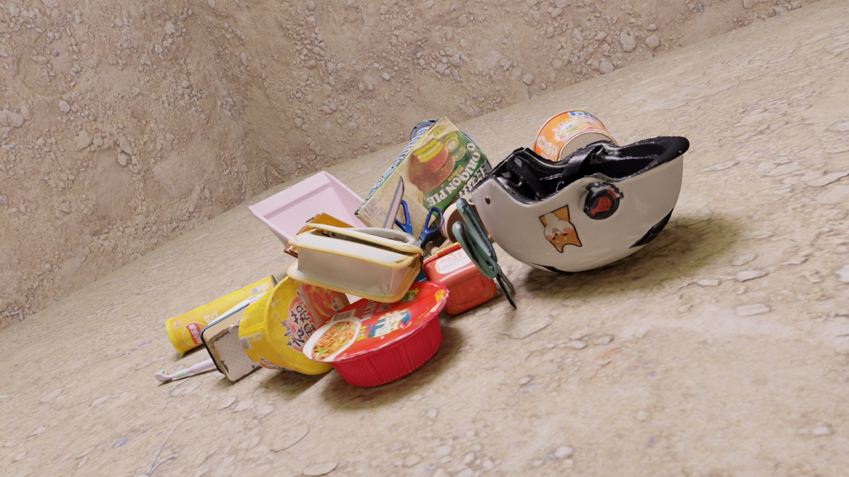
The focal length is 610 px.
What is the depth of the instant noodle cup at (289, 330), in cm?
85.0
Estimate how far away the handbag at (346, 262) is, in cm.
83.8
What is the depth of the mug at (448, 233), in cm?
109.8
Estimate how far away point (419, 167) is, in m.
1.069
